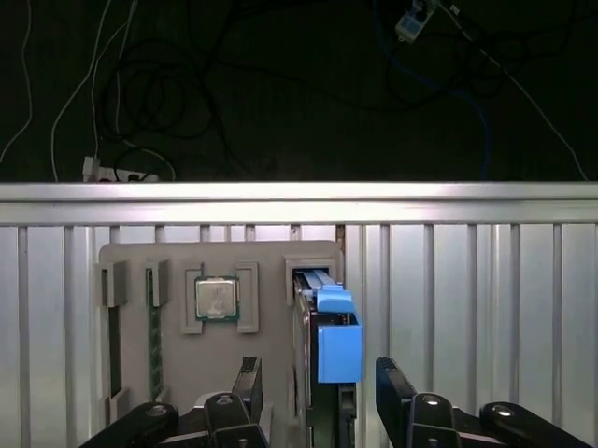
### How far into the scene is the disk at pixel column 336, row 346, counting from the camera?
17 centimeters

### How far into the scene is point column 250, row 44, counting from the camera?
115 centimeters

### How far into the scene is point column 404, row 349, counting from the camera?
33 centimeters

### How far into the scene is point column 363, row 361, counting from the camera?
33 centimeters

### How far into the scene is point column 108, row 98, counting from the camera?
115 centimeters

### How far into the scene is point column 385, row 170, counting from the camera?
117 centimeters

